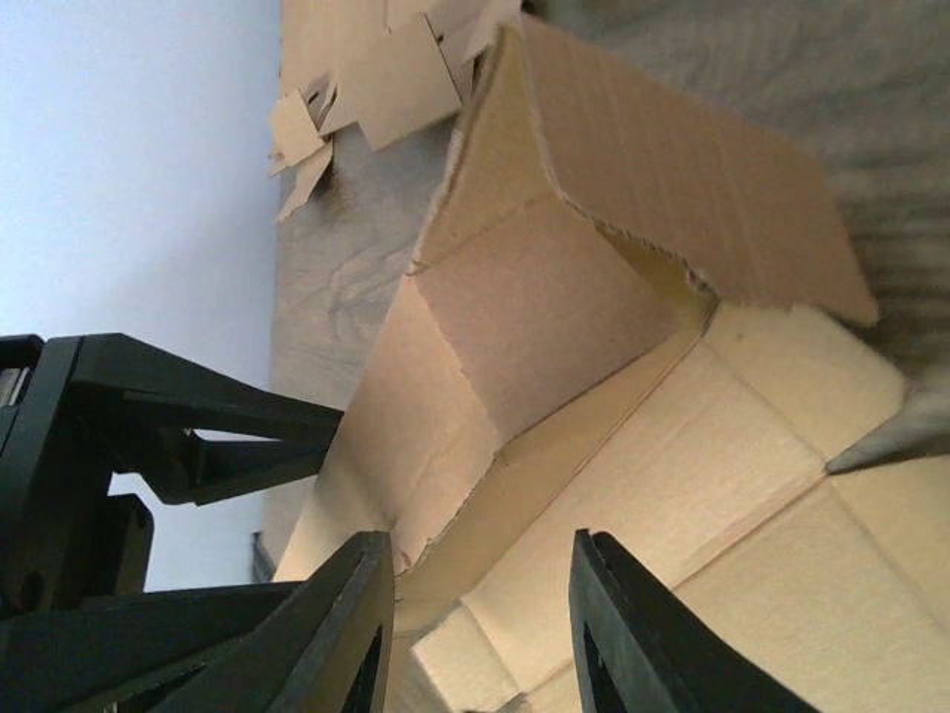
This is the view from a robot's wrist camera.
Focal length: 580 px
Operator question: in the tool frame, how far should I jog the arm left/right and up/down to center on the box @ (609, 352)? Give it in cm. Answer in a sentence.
To center the box @ (609, 352) on the tool axis, the gripper moves 2.3 cm to the right and 2.8 cm up.
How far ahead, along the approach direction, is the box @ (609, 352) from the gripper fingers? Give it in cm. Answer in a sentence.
The fingertips would draw even with the box @ (609, 352) after a forward move of 2.4 cm.
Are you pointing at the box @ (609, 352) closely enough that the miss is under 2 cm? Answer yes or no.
no
